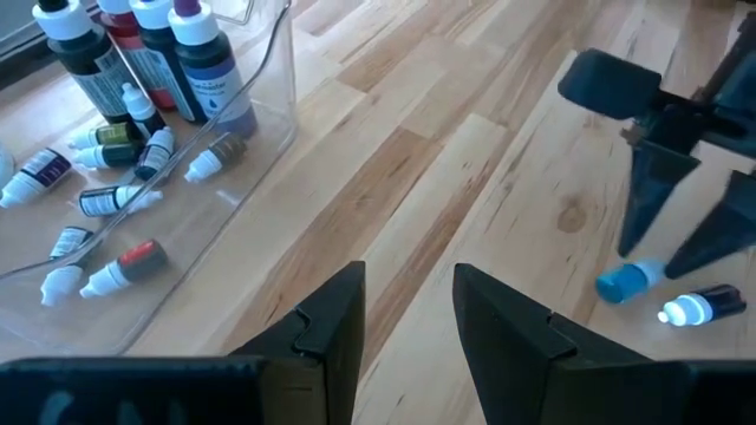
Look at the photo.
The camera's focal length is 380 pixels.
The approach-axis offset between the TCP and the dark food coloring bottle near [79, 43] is 17.8 centimetres.
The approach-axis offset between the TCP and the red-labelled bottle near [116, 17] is 18.7 centimetres.
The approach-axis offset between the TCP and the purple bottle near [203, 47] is 16.7 centimetres.
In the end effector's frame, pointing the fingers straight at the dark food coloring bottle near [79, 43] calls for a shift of 21.1 centimetres left and 7.8 centimetres up.
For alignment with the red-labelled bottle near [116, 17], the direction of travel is left.
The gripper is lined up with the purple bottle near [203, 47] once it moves 12.4 centimetres left and 7.4 centimetres up.
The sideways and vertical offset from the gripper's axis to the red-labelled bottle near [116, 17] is 18.8 centimetres left and 9.4 centimetres up.
